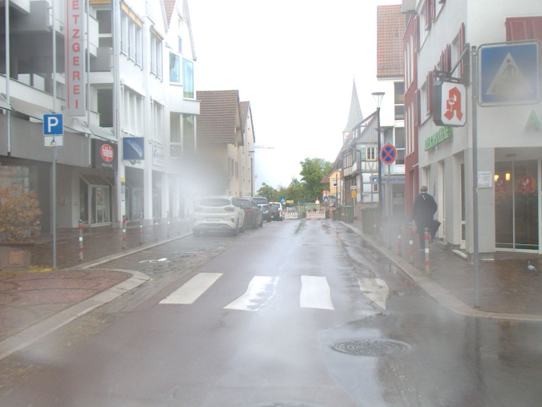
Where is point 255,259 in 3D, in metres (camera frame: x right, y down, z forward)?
(-0.38, 1.30, 15.57)

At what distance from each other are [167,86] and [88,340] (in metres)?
32.8

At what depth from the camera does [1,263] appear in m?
12.8

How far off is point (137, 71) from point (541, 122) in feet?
76.4

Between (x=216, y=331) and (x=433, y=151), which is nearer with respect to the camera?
(x=216, y=331)

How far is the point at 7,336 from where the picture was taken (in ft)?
22.9

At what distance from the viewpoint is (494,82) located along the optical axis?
8760mm

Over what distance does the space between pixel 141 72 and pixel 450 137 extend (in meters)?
20.9

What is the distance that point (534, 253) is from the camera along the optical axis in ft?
48.1

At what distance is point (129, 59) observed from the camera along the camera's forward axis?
31264 mm

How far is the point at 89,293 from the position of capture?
1007cm

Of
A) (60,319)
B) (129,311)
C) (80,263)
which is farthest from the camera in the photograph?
(80,263)

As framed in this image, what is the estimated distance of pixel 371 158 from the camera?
2292 inches

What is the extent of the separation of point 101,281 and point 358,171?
48415 millimetres

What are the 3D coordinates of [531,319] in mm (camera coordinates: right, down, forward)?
(3204, 1361, 7853)

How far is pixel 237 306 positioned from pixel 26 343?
3.25 metres

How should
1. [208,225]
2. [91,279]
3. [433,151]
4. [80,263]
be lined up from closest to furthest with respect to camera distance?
[91,279] → [80,263] → [433,151] → [208,225]

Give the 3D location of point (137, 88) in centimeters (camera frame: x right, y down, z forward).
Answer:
(-666, -546, 3196)

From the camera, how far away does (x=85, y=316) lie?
820cm

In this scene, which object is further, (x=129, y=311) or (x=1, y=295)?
(x=1, y=295)

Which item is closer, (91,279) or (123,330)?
(123,330)

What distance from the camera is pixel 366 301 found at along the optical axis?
9828 millimetres

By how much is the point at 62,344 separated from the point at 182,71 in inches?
1338
